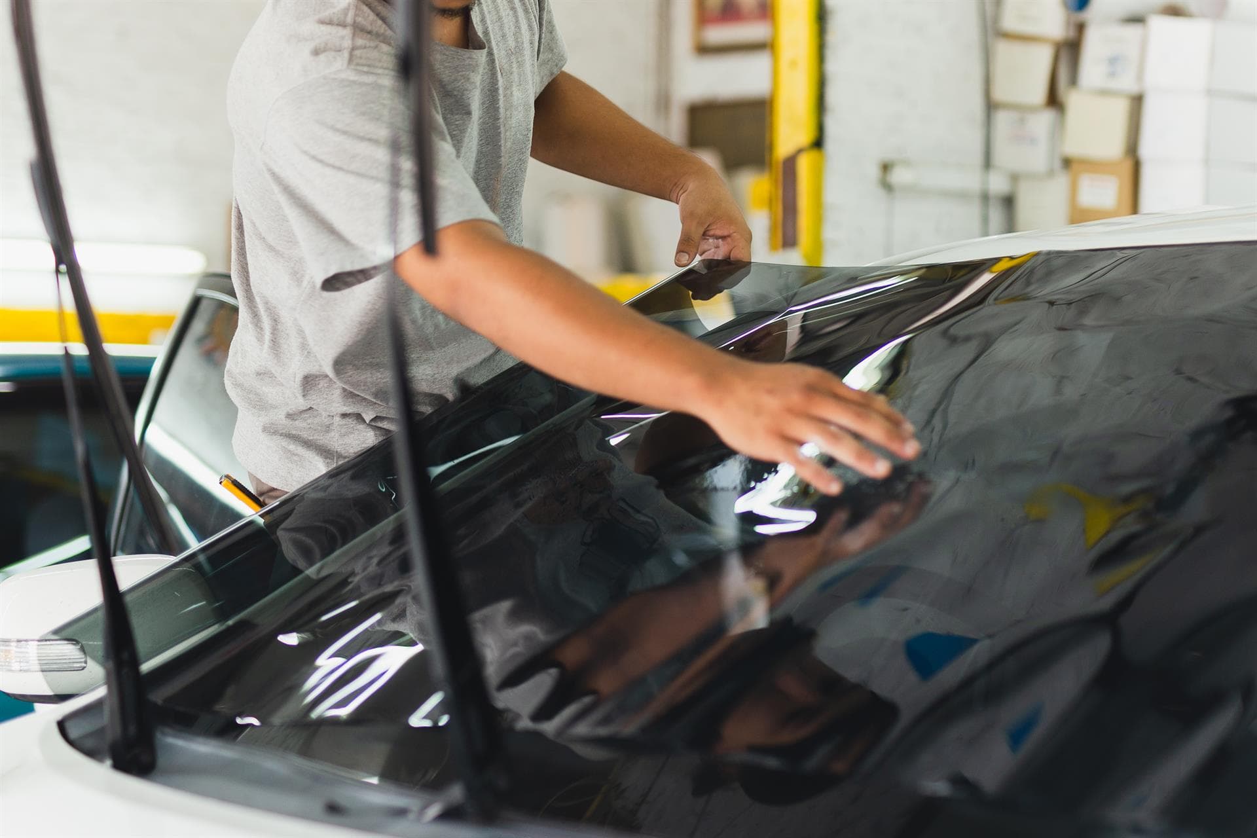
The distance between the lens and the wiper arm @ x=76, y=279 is 153.4cm.
